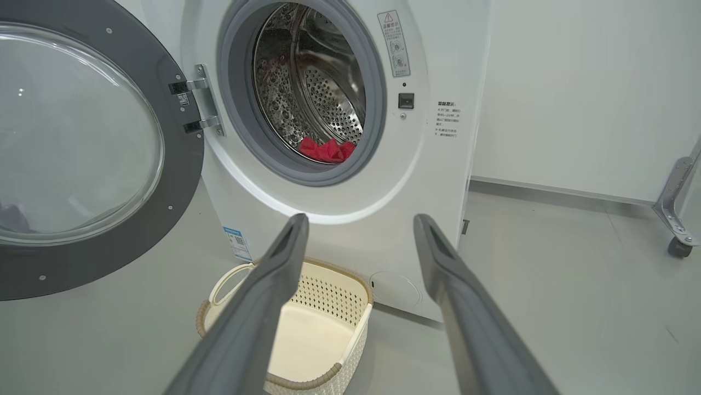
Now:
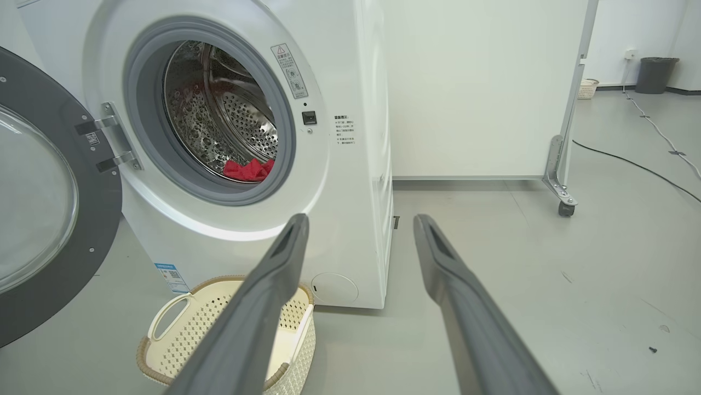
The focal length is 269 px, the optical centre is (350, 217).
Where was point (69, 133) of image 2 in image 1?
[163, 91]
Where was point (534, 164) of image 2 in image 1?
[648, 188]
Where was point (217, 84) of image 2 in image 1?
[302, 57]
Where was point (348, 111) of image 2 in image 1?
[456, 97]
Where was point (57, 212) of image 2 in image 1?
[144, 167]
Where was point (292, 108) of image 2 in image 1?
[387, 87]
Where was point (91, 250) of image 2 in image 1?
[169, 207]
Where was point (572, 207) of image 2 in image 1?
[688, 248]
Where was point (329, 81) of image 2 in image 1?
[441, 59]
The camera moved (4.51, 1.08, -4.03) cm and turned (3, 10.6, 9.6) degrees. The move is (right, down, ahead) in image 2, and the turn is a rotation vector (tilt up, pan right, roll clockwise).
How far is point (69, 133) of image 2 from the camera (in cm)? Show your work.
Match in image 1: (163, 91)
Lens distortion: too large to triangulate
Depth by eye ≈ 41.2 cm
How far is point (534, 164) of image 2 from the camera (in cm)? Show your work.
Match in image 1: (648, 188)
Lens distortion: too large to triangulate
Depth by eye ≈ 92.6 cm
